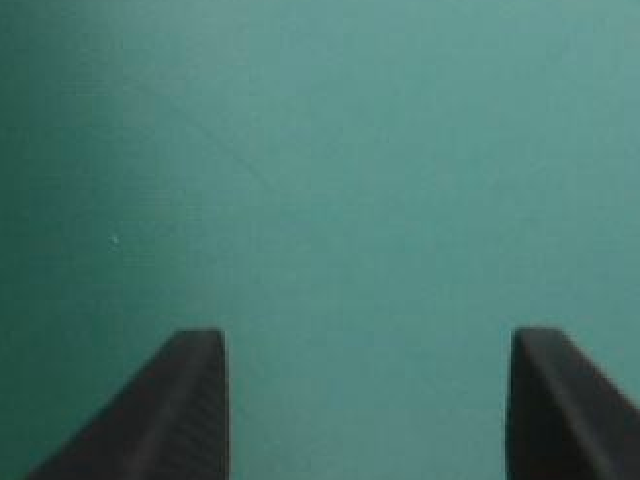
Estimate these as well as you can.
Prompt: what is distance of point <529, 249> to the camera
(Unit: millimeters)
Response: 498

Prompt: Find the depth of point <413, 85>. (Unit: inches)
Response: 22.0

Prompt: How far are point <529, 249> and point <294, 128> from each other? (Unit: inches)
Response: 5.8

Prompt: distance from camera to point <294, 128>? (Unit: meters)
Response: 0.540

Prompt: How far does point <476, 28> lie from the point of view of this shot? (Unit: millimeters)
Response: 584

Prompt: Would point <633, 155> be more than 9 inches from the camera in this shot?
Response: Yes

